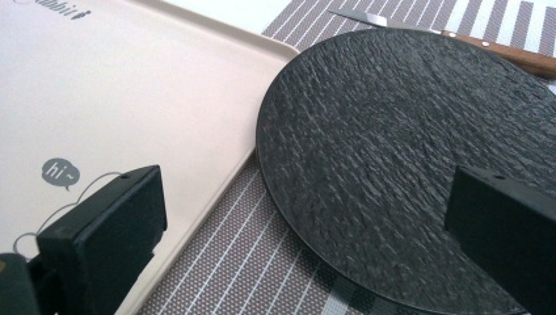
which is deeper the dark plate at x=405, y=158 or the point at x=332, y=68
The point at x=332, y=68.

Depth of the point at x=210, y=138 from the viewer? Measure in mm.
About 212 millimetres.

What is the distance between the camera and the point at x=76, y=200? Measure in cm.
About 19 centimetres.

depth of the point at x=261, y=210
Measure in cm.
About 18 centimetres.

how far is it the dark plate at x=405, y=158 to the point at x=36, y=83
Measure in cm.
About 31 centimetres.

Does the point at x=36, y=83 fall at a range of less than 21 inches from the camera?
Yes.

